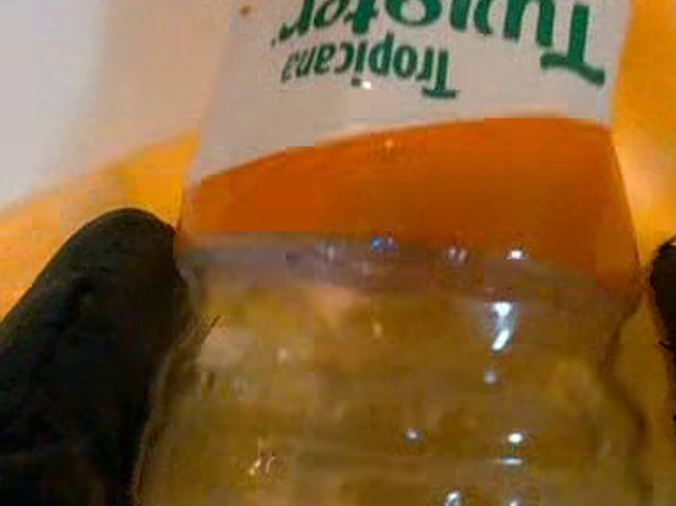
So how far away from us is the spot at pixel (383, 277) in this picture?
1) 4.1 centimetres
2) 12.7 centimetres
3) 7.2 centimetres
3)
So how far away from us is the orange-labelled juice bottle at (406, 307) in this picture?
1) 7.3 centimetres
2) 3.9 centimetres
1)
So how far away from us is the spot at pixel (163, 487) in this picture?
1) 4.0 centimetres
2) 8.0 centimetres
2)
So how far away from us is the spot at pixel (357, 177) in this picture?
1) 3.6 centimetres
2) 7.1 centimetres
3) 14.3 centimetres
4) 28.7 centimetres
2)
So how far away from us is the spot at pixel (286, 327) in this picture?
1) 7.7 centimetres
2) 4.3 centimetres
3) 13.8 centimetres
1)
